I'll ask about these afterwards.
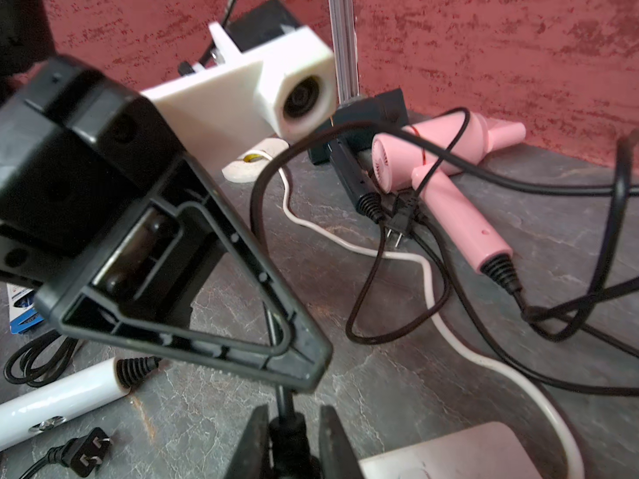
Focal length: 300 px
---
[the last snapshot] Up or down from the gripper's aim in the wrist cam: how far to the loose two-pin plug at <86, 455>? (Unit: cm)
13.4cm down.
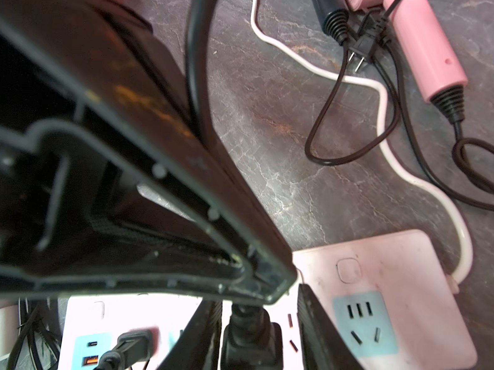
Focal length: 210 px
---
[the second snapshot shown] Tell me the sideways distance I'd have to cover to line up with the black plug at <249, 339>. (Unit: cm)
0.4cm left.
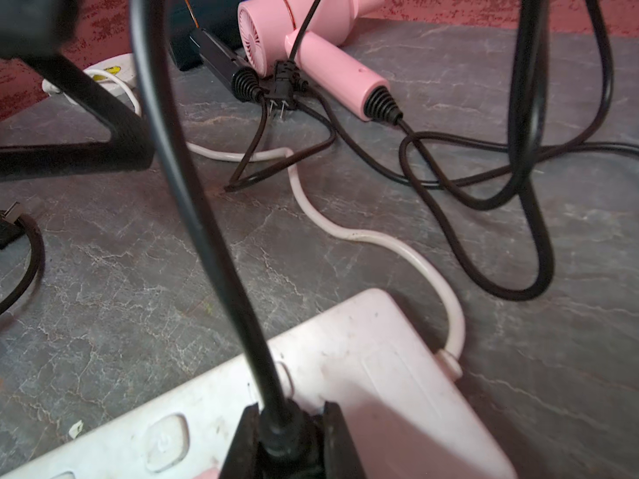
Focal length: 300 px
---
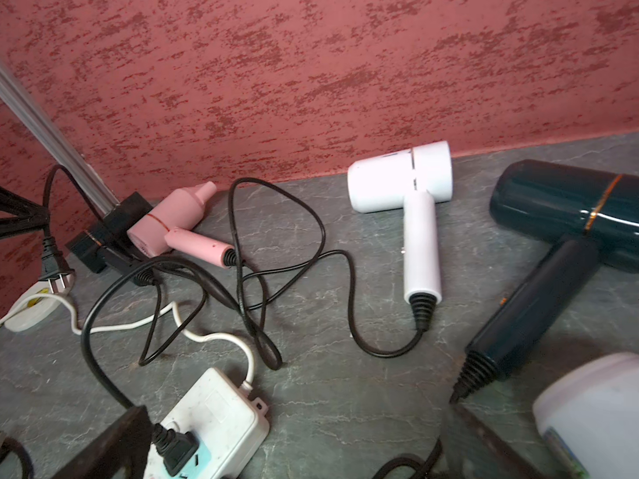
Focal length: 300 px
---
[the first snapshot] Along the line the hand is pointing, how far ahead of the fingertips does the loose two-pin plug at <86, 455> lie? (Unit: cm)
Approximately 7.2cm.
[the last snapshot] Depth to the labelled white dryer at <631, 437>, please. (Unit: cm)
Approximately 13.9cm.
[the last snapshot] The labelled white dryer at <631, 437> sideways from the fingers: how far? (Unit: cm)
15.7cm right.
